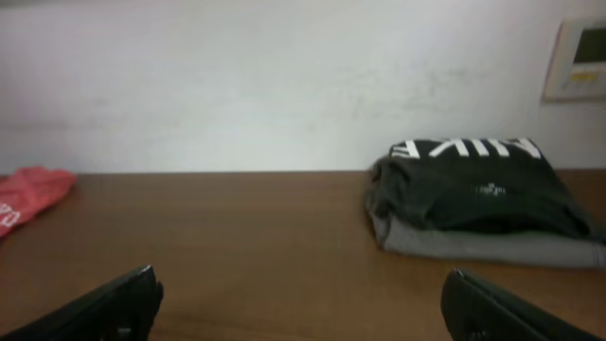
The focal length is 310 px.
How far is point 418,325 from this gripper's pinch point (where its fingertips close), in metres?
0.284

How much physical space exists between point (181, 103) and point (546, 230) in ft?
2.119

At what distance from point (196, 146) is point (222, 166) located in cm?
7.2

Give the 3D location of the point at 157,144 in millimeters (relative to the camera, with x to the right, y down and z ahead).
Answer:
(-321, -57, 691)

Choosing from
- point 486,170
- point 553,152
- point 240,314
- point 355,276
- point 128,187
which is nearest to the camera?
point 240,314

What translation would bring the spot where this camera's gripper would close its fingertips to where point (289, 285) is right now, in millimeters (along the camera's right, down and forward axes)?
(-13, 108, 285)

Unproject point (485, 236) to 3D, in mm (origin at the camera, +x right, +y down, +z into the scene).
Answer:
(234, 84, 385)

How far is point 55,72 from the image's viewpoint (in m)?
0.647

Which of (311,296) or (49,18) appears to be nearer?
(311,296)

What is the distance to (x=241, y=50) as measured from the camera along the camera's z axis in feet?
1.886

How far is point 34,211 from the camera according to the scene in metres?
0.581

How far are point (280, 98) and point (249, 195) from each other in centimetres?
19.8

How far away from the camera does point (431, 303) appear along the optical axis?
13.35 inches

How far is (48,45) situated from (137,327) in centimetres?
77.4

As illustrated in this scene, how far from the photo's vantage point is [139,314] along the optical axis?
0.084 m

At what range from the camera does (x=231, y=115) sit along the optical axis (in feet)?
2.085

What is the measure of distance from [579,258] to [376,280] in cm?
23.4

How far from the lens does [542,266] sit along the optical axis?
37.2 centimetres

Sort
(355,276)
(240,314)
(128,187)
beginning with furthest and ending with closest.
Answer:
(128,187) > (355,276) > (240,314)

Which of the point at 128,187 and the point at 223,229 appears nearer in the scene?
the point at 223,229

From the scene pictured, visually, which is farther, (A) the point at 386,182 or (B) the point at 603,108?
(B) the point at 603,108

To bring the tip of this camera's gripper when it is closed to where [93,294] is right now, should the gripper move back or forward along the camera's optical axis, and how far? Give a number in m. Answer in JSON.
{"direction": "back", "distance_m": 0.024}

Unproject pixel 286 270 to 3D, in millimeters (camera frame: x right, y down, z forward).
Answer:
(-18, 132, 404)

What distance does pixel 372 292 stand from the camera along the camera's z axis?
36.0 cm

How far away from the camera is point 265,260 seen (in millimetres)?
424

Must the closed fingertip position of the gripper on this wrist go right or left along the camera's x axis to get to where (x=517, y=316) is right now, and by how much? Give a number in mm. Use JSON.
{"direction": "right", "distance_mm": 46}

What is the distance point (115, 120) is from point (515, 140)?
800 mm
